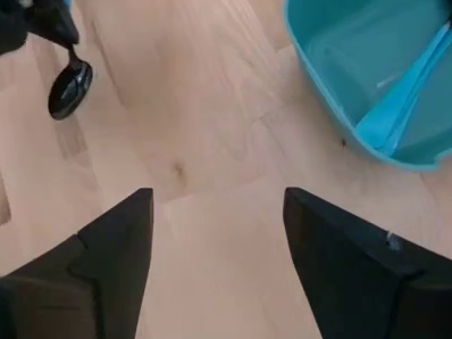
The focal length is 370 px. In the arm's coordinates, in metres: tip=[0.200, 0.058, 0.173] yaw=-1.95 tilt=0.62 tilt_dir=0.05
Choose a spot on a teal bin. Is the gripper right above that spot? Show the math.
Teal bin: pixel (366, 7)
Going straight down, the gripper lands at: (265, 209)
Offset right in the picture ~ 0.085 m
Offset up in the picture ~ 0.154 m
Picture right, in the arm's axes = (cos(yaw), sin(yaw)) = (cos(-1.95), sin(-1.95)) = (-0.370, -0.929)
Picture up, in the arm's axes = (-sin(yaw), cos(yaw)) = (0.929, -0.370)
Move = offset right * picture right + offset up * picture up = 0.085 * (-0.370, -0.929) + 0.154 * (0.929, -0.370) = (0.112, -0.136) m
Goal = tip + move = (0.200, 0.058) + (0.112, -0.136) = (0.312, -0.078) m
Length of the move = sqrt(0.112**2 + (-0.136)**2) = 0.176 m
Lined up (within 0.02 m)? 0.176 >= 0.02, so no
